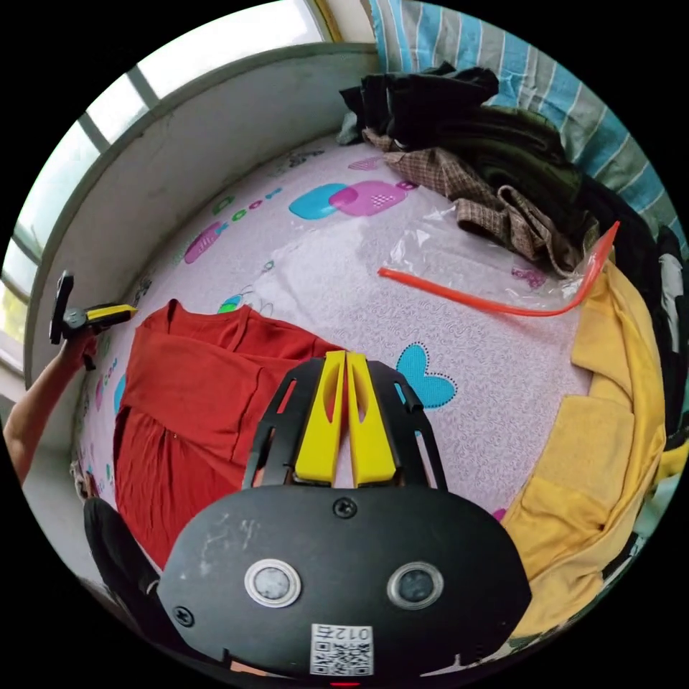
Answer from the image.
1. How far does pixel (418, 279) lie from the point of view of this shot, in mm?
Depth: 234mm.
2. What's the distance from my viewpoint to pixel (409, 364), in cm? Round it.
Maybe 20cm.
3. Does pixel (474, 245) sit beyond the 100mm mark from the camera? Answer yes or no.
yes
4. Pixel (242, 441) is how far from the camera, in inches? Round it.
I'd estimate 8in.
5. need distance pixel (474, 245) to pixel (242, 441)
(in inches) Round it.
Somewhere around 16in.
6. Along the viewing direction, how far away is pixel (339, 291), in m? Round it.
The camera is 0.25m from pixel (339, 291).
